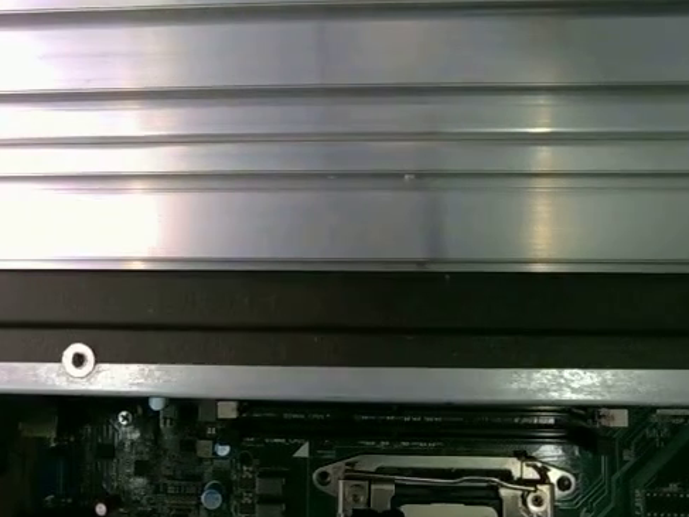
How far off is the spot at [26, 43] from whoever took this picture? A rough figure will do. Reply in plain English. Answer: About 26 cm.
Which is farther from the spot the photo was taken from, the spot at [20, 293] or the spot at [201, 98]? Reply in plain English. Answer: That's the spot at [201, 98].
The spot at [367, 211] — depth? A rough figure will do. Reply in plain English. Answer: Roughly 27 cm.
